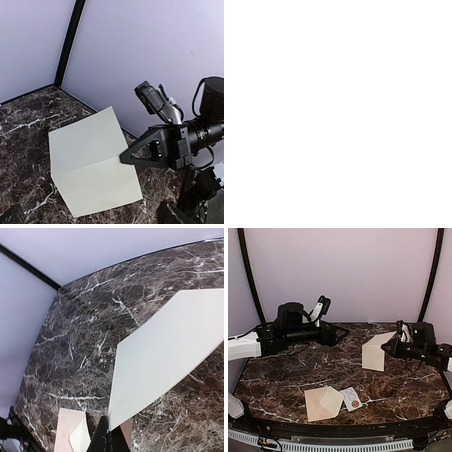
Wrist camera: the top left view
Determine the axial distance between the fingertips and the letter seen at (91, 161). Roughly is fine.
16 centimeters
